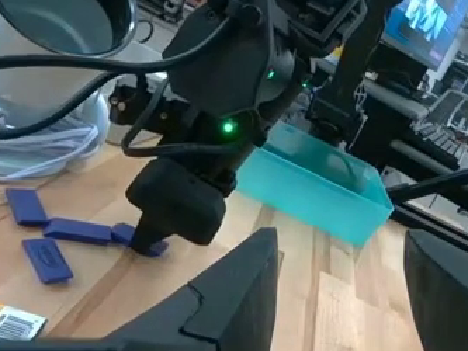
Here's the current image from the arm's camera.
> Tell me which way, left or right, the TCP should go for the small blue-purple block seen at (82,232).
left
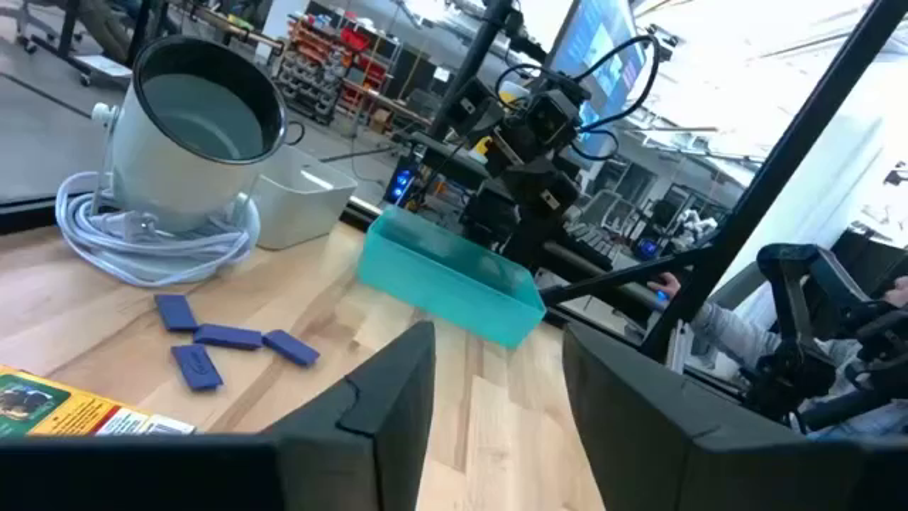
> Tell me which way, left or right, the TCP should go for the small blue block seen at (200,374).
left
